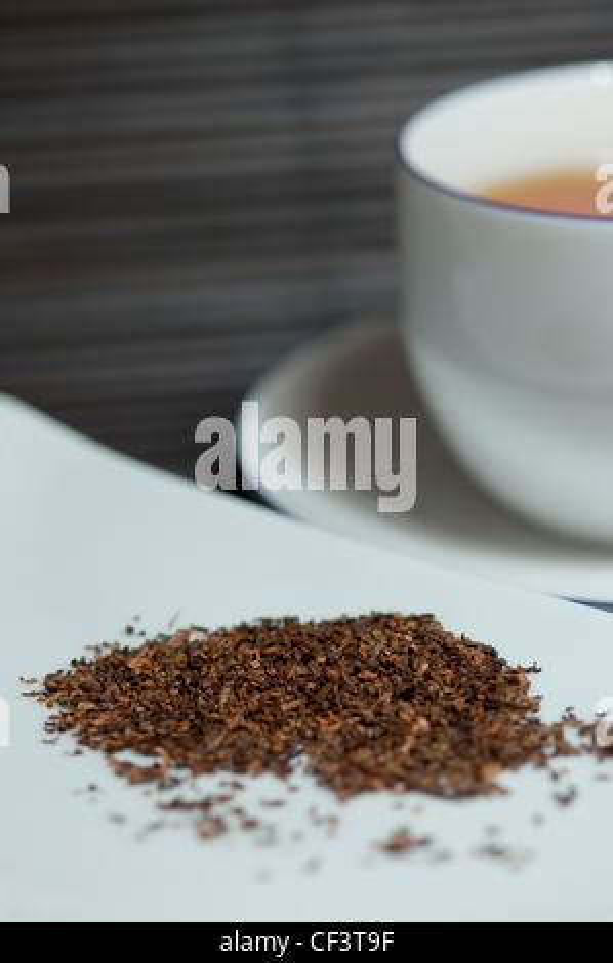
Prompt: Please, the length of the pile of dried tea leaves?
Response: 3.5 inches.

